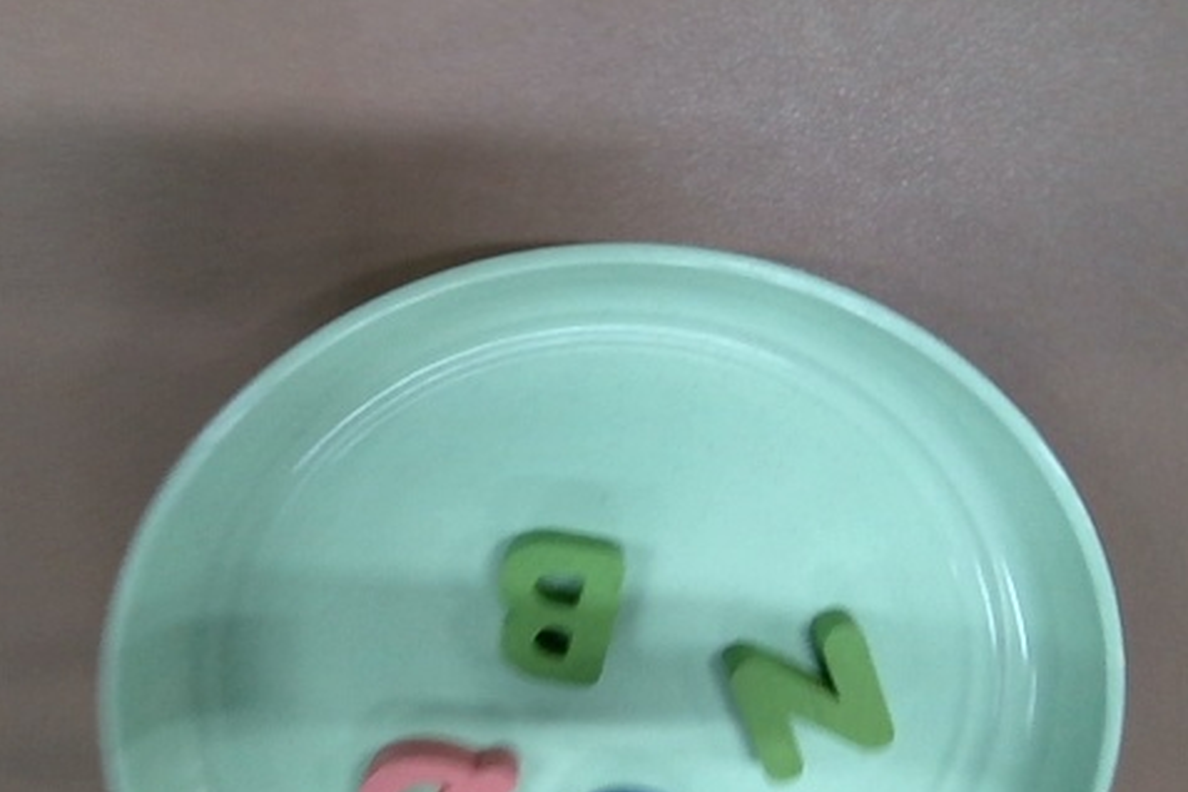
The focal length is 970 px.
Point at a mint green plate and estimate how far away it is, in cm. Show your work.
Position in the image: (790, 454)
Edge pixels: (105, 653), (1119, 653)
Size in the image = 1119 - 105 = 1014 px
Real size ≈ 19.0 cm
Depth = focal length × real size / size in the image = 970 × 19.0 / 1014 = 18.2 cm
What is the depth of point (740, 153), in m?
0.178
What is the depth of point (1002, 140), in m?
0.177
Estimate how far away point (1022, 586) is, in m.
0.188
